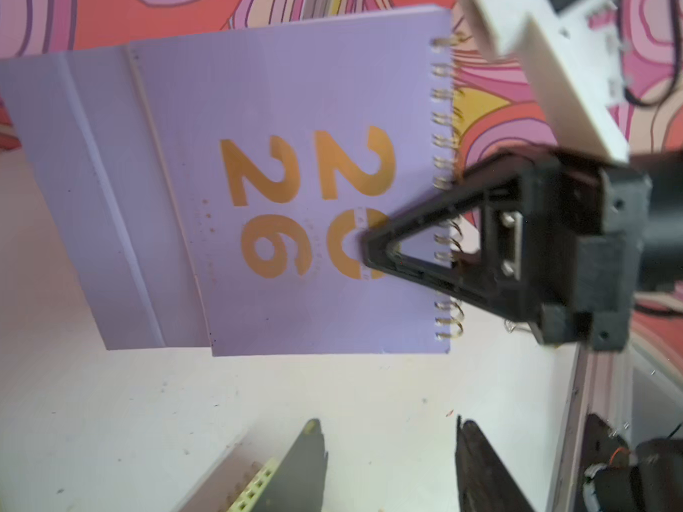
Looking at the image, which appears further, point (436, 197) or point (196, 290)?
point (196, 290)

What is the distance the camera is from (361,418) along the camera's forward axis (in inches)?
14.48

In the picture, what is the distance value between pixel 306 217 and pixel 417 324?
3.05 inches

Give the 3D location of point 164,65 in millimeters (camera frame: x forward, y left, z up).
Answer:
(156, 75, 77)

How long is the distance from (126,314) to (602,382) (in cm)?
62.9

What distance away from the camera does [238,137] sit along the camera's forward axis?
16.0cm

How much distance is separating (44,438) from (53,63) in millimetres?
270

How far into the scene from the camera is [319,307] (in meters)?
0.184

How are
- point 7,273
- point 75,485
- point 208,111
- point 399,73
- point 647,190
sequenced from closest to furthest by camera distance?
1. point 647,190
2. point 399,73
3. point 208,111
4. point 75,485
5. point 7,273

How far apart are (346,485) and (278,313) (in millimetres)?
233

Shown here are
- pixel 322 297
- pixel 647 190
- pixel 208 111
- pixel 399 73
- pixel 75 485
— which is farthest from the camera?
pixel 75 485

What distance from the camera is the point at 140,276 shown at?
8.00 inches

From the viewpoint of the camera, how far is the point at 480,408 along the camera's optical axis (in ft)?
1.352

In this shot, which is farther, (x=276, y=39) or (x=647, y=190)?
(x=276, y=39)

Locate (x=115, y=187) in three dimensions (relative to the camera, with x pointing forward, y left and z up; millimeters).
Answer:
(185, 111, 33)

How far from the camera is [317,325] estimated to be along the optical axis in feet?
0.615

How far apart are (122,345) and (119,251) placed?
59 mm

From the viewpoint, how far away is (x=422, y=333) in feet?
0.580

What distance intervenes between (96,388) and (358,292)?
276 mm

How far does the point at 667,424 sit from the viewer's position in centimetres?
48.5

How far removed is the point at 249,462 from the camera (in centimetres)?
32.2

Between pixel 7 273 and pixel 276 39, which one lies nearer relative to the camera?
pixel 276 39

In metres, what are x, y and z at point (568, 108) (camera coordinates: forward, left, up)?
(0.122, -0.091, 0.055)
